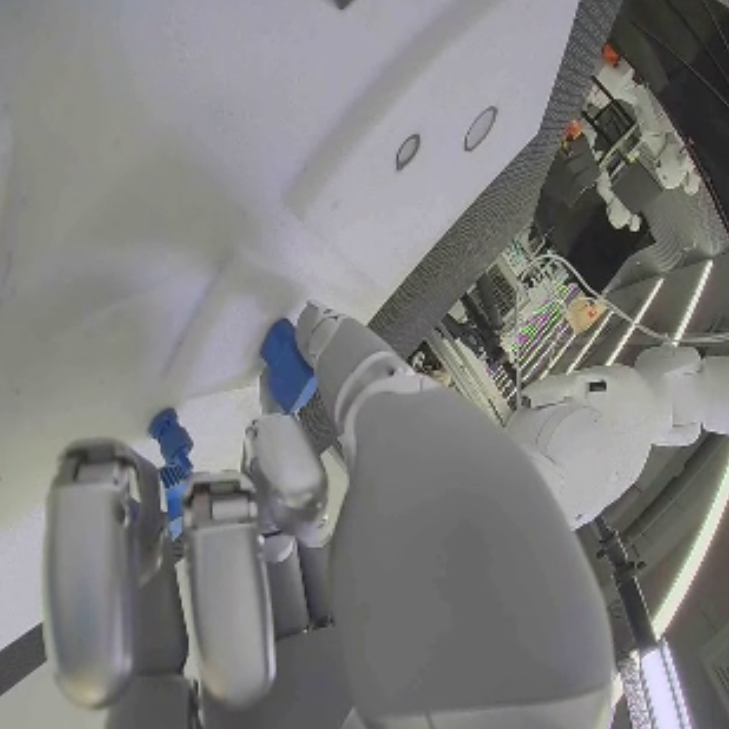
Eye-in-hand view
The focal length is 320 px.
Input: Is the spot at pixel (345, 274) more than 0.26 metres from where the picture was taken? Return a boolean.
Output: False
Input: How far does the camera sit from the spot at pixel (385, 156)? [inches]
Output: Depth: 4.5 inches.
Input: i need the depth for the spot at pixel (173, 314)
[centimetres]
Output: It's roughly 8.7 centimetres from the lens.
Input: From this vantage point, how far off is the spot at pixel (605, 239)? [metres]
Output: Roughly 2.765 metres from the viewpoint.
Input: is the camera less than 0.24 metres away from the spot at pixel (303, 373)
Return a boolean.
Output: True
